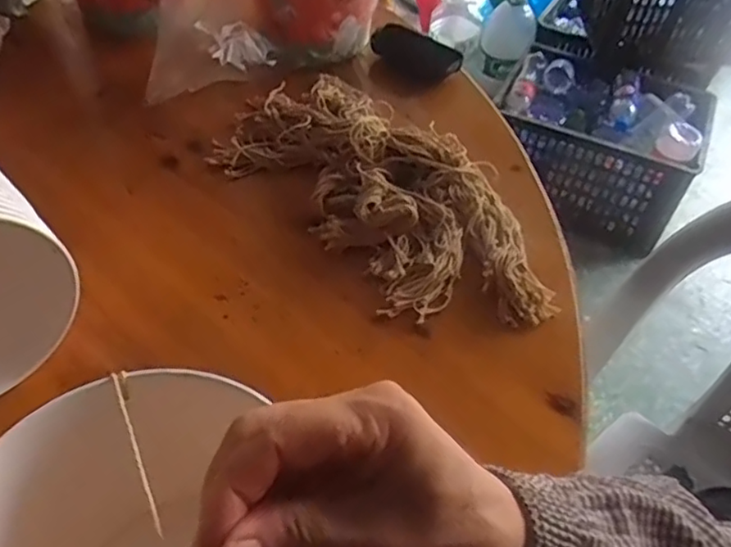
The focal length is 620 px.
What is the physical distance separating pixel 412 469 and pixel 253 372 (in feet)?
0.911

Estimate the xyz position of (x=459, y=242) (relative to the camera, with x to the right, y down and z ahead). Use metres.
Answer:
(0.080, -0.026, 0.530)

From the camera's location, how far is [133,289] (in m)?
0.500

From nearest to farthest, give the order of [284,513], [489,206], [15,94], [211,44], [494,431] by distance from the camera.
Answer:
1. [284,513]
2. [494,431]
3. [489,206]
4. [211,44]
5. [15,94]

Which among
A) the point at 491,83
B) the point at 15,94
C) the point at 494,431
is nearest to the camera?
the point at 494,431

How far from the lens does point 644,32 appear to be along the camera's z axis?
146.3 cm

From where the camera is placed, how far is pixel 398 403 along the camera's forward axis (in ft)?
0.692

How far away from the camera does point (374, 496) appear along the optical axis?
0.203 metres

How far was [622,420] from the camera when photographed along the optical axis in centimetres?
83.7

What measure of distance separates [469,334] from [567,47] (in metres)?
1.376

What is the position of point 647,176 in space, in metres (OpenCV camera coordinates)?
(0.640, -0.220, 1.405)

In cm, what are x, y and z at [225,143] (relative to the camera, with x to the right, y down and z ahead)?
(-13.8, -12.8, 61.2)

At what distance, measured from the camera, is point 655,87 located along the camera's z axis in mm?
1550

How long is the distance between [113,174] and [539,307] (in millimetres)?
408

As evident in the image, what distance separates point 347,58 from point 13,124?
36.6cm

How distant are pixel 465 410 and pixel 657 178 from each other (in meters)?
1.146

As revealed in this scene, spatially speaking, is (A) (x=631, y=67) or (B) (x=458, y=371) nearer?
(B) (x=458, y=371)

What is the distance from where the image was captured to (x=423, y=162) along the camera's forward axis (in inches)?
22.49

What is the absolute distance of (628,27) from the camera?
4.741ft

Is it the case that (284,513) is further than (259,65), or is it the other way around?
(259,65)

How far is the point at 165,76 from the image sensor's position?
62.7 cm

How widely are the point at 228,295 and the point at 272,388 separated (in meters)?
0.093

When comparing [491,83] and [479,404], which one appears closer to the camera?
[479,404]
